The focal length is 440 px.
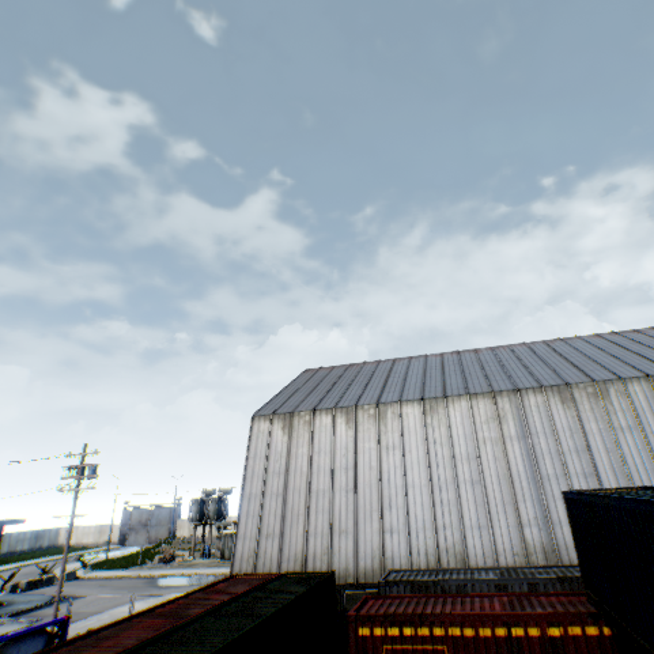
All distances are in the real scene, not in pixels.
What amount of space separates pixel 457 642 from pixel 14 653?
44.7 feet

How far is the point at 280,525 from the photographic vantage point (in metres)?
26.3

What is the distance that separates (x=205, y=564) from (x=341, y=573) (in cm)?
3112

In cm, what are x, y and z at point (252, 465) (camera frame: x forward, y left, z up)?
(2882, 465, -879)

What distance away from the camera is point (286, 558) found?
25.3 m

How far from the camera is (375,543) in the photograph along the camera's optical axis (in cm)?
2426

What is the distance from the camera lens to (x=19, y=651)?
1513cm

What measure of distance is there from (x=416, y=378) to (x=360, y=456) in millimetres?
8222

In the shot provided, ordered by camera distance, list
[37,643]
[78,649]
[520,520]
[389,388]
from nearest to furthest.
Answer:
[78,649]
[37,643]
[520,520]
[389,388]

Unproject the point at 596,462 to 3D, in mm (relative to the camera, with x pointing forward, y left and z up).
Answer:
(22811, -14362, -7235)

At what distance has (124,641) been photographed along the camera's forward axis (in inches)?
535

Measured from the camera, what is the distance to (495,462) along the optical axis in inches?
960

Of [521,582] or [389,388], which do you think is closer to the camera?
[521,582]

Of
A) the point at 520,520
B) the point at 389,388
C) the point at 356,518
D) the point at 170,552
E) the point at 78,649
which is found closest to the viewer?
the point at 78,649

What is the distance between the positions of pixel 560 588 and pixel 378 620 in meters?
7.84

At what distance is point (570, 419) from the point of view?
24.3m

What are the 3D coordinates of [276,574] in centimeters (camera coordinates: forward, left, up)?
(2166, 228, -1164)

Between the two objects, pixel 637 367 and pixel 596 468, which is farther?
pixel 637 367

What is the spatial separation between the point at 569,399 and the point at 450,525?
9887mm

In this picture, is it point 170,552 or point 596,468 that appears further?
point 170,552

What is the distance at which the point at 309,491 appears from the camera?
87.9 ft

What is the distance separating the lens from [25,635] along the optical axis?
15443 millimetres

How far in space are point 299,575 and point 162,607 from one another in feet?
21.2
